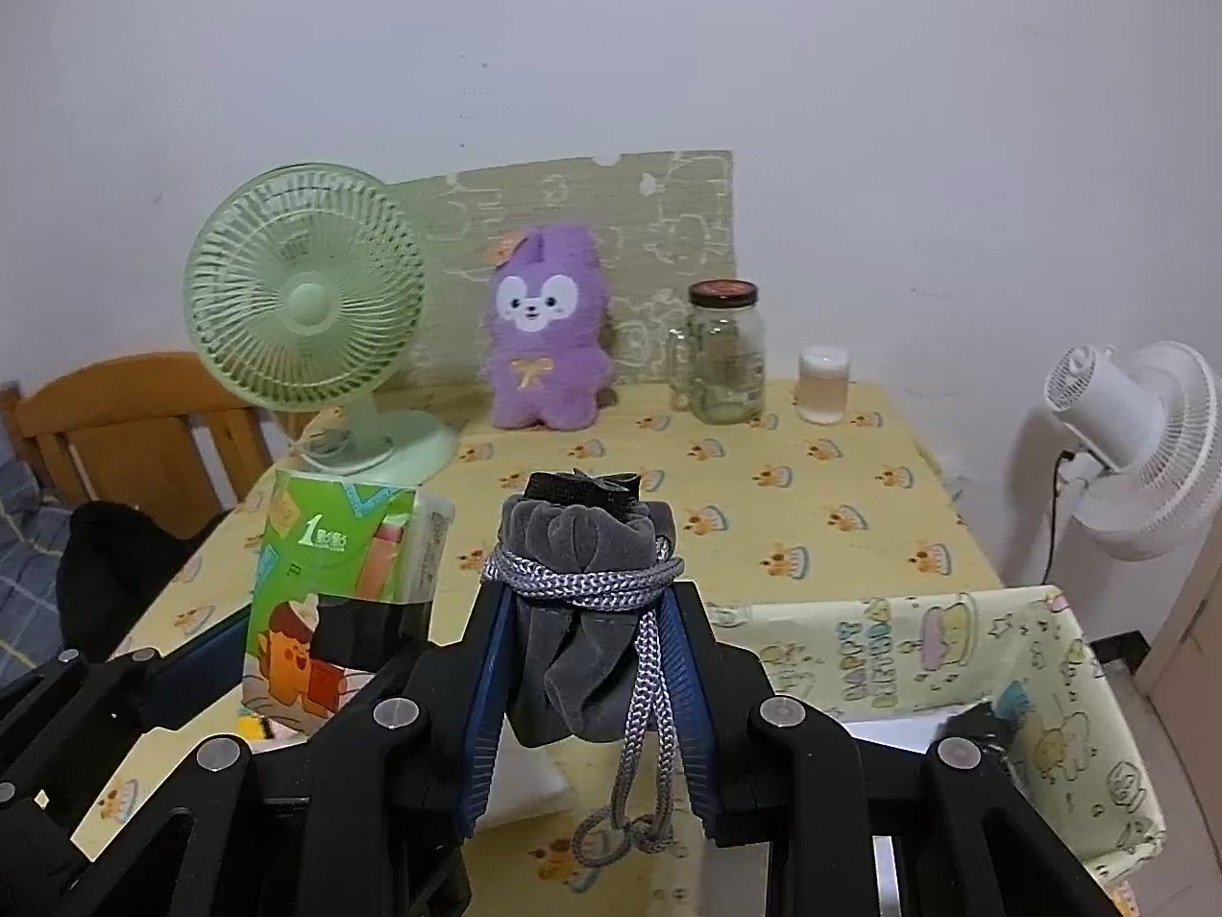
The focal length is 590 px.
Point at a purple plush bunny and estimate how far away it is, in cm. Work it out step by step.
Position in the image: (545, 370)
Opposite edges: (549, 226), (549, 426)
Size in pixels = 426 - 226 = 200 px
Physical size ~ 22.3 cm
Distance from the camera = focal length * physical size / size in pixels = 590 * 22.3 / 200 = 65.8 cm
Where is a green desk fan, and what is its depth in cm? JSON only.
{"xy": [305, 279], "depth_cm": 40.7}
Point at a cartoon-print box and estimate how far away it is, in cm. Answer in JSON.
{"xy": [924, 656], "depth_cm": 24.1}
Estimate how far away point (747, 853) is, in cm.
22.4
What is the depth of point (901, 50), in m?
0.49
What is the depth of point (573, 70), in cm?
55.2
